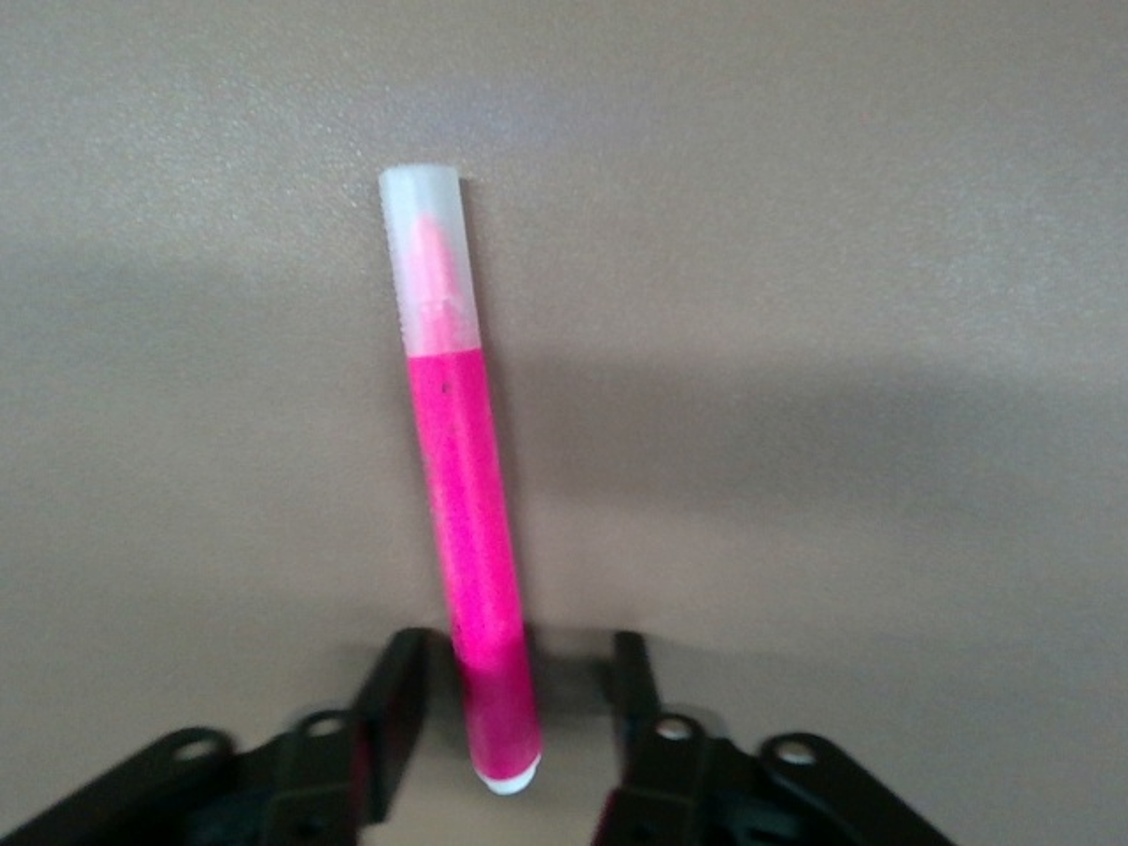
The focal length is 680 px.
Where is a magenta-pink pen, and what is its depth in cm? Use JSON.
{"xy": [420, 194], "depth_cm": 12.6}
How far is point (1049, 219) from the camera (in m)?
0.135
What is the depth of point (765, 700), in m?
0.153
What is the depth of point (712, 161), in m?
0.134
